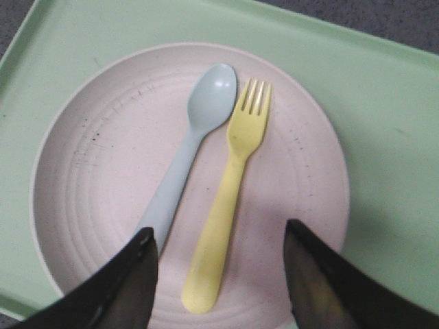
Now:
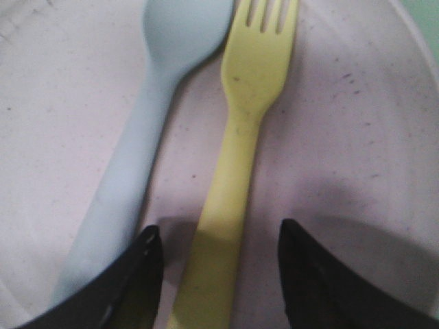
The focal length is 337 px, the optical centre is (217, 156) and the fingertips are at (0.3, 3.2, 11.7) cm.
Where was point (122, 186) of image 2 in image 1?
[169, 190]
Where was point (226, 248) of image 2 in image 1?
[224, 227]
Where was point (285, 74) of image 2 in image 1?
[261, 136]
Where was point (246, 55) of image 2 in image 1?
[241, 125]
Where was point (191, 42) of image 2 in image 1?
[212, 116]
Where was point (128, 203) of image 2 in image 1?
[172, 200]
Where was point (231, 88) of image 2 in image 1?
[231, 142]
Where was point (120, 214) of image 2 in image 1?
[167, 205]
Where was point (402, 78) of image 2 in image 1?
[323, 142]
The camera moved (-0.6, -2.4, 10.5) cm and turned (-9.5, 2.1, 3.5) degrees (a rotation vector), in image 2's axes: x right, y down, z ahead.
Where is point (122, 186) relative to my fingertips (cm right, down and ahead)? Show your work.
Match in image 1: (169, 190)
Lens distortion: small
Without the rotation = (169, 190) rotated by (9.5, -2.1, -3.5) degrees = (157, 137)
Shift in y = 137 - 186 = -49 px
Pixels from centre = 137 - 156 = -19 px
Depth = (focal length · move down - pixels from centre · move ahead) / shift = (337 · (-2.4) - (-19) · 10.5) / (-49) = (-808.8 - (-199.5)) / (-49) = -609.3 / (-49) = 12.4 cm
Right of the camera = (x - centre x) · depth / focal length = (122 - 217) · 12.4 / 337 = -3.5 cm
Down from the camera = (y - centre y) · depth / focal length = (186 - 156) · 12.4 / 337 = 1.1 cm
From the fingertips = (right, down, depth) - fingertips = (-3.5, 1.1, 12.4) - (0.3, 3.2, 11.7) = (-3.8, -2.1, 0.7) cm
Between the fingers? no
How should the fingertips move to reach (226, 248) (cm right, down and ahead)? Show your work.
Match in image 1: (224, 227)
Lens distortion: small
Without the rotation = (224, 227) rotated by (9.5, -2.1, -3.5) degrees = (214, 170)
Shift in y = 170 - 248 = -78 px
Pixels from centre = 170 - 156 = 14 px
Depth = (focal length · move down - pixels from centre · move ahead) / shift = (337 · (-2.4) - 14 · 10.5) / (-78) = (-808.8 - 147) / (-78) = -955.8 / (-78) = 12.3 cm
Right of the camera = (x - centre x) · depth / focal length = (226 - 217) · 12.3 / 337 = 0.3 cm
Down from the camera = (y - centre y) · depth / focal length = (248 - 156) · 12.3 / 337 = 3.4 cm
From the fingertips = (right, down, depth) - fingertips = (0.3, 3.4, 12.3) - (0.3, 3.2, 11.7) = (0.0, 0.2, 0.6) cm
Between the fingers? maybe
